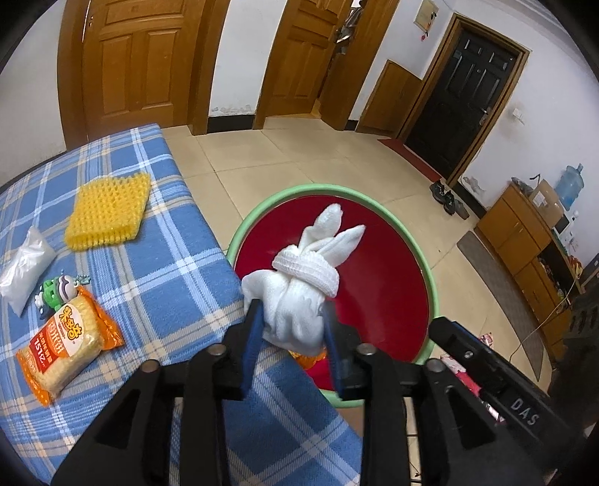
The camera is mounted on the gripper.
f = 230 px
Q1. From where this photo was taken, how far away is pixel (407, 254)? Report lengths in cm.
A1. I'd say 28 centimeters.

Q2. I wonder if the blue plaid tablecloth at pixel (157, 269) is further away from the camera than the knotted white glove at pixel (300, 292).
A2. Yes.

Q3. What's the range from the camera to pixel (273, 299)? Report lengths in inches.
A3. The depth is 4 inches.

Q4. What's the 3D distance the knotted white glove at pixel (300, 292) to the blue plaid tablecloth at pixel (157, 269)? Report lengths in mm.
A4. Approximately 109 millimeters.

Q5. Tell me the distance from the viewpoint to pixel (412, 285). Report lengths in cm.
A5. Maybe 27 centimeters.

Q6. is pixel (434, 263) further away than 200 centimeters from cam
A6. No.

